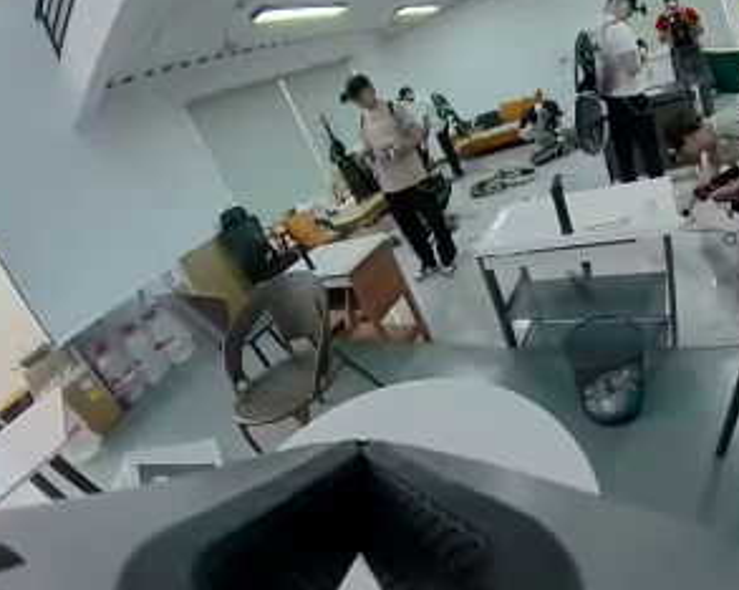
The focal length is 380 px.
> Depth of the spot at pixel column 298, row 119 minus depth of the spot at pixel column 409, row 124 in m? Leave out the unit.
2.38
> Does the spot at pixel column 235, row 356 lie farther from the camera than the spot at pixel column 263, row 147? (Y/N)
N
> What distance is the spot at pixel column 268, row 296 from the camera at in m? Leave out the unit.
1.55
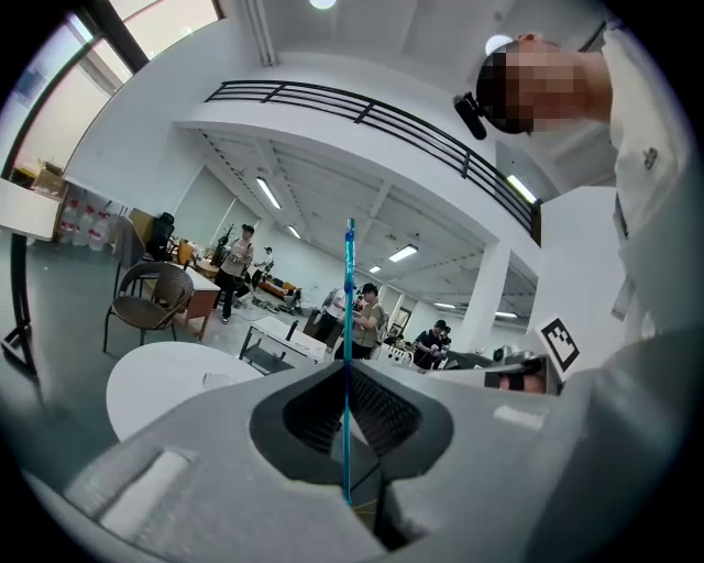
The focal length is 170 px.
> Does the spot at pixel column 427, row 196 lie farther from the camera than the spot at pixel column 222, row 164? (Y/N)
N
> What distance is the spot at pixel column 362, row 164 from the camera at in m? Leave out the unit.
1.58
